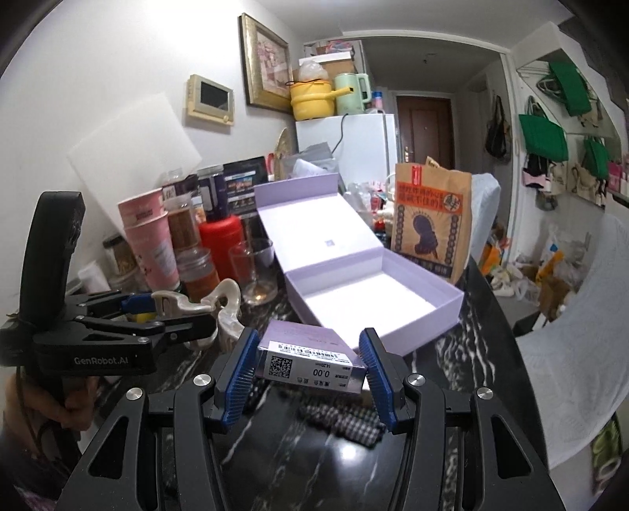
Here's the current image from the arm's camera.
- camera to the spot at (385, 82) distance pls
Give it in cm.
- 270.5 cm
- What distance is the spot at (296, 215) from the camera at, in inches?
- 21.9 in
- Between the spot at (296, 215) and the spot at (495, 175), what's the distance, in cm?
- 245.2 cm
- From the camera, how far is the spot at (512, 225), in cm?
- 148.8 cm
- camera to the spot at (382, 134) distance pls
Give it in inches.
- 40.3 in
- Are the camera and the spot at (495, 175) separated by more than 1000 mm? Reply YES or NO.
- YES
